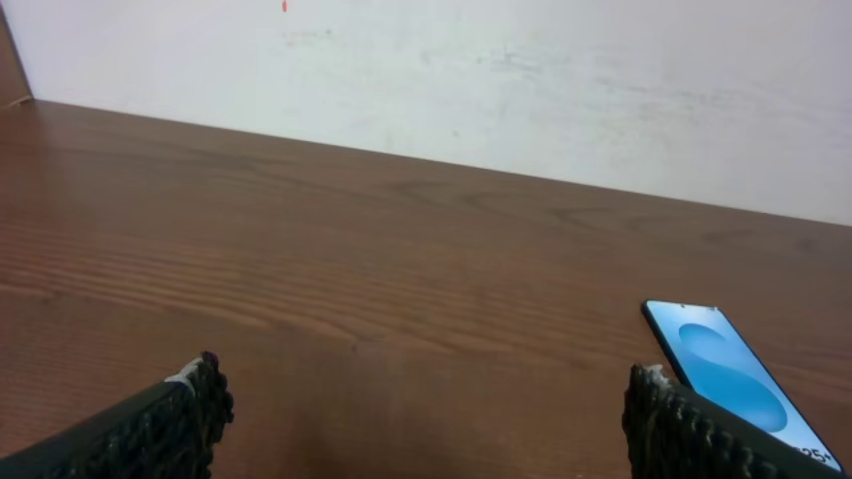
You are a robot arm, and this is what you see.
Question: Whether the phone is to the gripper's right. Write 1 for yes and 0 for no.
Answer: 1

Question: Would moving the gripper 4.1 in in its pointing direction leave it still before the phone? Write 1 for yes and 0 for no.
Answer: 1

